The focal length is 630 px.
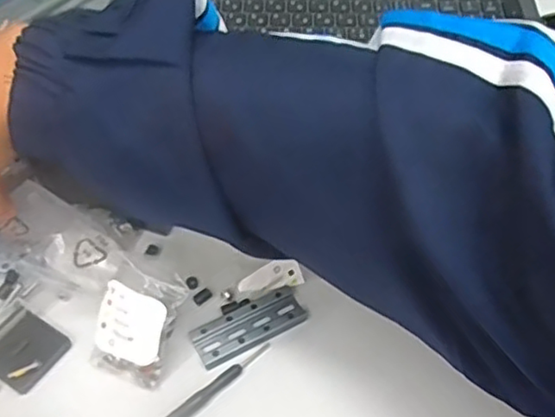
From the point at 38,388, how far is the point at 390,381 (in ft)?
0.633

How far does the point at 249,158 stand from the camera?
257mm

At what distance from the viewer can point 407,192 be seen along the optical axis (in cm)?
22.1

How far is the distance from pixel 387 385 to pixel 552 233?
17.2 cm

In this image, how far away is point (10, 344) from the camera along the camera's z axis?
36.2cm

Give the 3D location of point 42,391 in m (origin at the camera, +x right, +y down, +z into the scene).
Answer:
(-0.128, 0.100, 0.349)

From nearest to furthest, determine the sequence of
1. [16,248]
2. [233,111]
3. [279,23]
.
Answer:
1. [233,111]
2. [16,248]
3. [279,23]

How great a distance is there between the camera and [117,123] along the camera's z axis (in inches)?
10.48

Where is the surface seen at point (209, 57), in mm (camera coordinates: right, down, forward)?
(-27, -61, 262)

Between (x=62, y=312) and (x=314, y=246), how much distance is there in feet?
0.582

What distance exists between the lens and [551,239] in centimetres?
18.8

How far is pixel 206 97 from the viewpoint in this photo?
255mm

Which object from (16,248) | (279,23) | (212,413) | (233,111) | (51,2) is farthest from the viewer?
(51,2)

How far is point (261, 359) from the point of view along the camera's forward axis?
1.155ft

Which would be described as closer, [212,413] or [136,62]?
[136,62]

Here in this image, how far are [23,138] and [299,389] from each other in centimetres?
18.7

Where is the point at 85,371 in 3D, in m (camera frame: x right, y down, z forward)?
(-0.106, 0.091, 0.354)

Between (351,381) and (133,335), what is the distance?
0.393ft

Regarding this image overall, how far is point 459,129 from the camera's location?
214 millimetres

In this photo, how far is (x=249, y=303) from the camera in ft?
1.207

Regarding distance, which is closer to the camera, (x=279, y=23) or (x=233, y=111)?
(x=233, y=111)

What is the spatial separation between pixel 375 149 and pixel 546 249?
7.0 centimetres

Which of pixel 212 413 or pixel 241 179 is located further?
pixel 212 413
